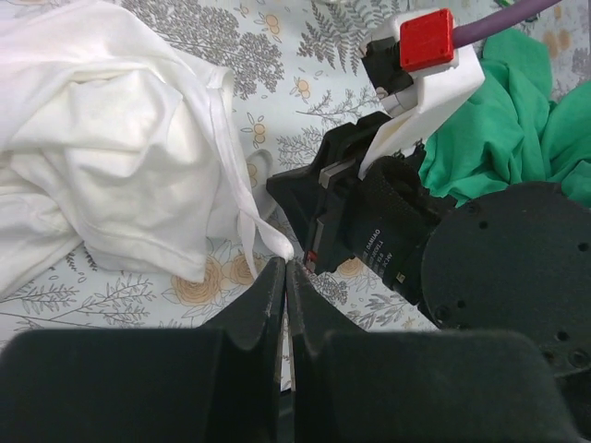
How far off is the spot at pixel column 132, row 193 from the spot at pixel column 203, row 251? Use cm. Digits only.
6.8
What distance is the spot at pixel column 552, row 44 from the camera at? Use cm. Digits only.
50.5
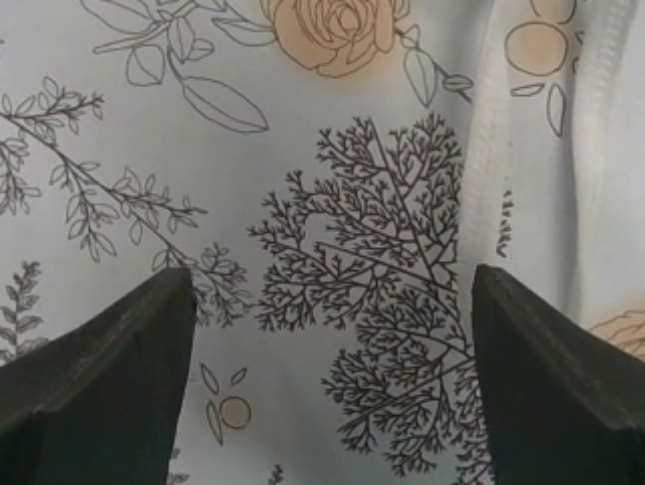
How far off is the spot at pixel column 65, row 103 from the spot at pixel column 511, row 198? Use cm. Digits only.
9.8
What distance is the spot at pixel column 416, row 159 from the camera at? Use cm. Digits only.
16.5
